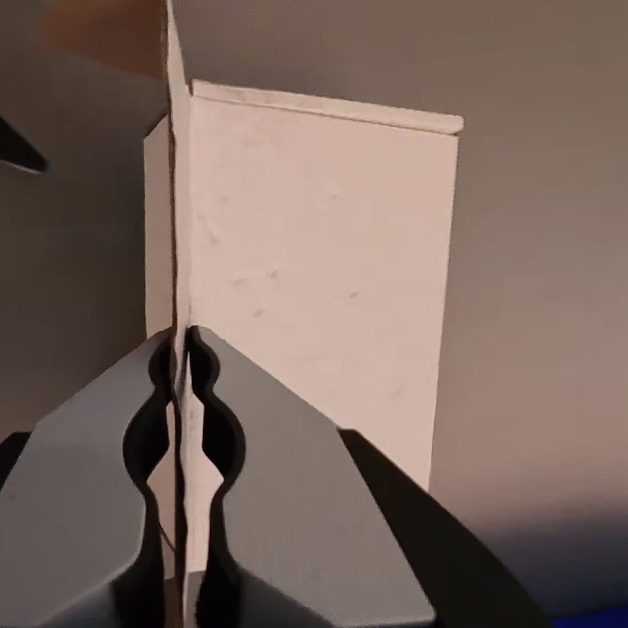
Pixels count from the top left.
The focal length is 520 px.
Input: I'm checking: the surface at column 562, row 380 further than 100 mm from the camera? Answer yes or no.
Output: Yes
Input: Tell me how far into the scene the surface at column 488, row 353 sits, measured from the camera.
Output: About 275 mm
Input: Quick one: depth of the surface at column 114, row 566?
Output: About 63 mm
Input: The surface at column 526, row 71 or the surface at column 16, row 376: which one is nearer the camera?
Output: The surface at column 16, row 376
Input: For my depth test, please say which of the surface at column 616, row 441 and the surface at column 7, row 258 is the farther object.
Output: The surface at column 616, row 441
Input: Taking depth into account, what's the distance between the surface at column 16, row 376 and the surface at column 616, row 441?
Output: About 294 mm
